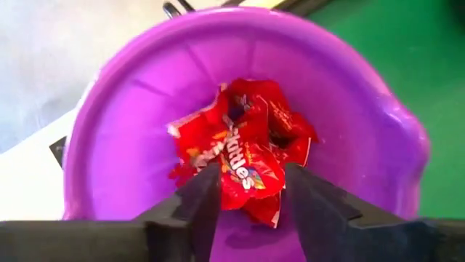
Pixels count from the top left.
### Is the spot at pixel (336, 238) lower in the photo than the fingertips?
Yes.

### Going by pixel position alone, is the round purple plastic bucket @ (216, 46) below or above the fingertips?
In the picture, the round purple plastic bucket @ (216, 46) is above the fingertips.

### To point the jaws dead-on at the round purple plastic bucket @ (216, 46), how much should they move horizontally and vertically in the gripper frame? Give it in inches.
The gripper should go 0.7 inches to the left and 2.2 inches up.

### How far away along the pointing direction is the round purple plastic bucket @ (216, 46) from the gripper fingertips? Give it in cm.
3.2 centimeters in the pointing direction.

